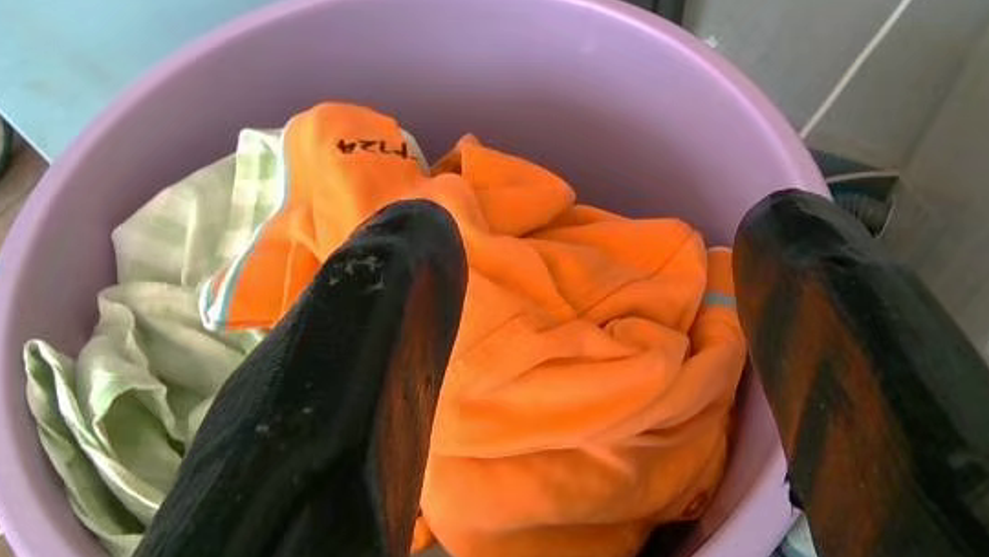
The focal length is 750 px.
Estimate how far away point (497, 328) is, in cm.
23.6
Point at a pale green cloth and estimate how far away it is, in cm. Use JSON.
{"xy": [116, 325], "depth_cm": 28.9}
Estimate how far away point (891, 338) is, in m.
0.067
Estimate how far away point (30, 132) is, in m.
0.384
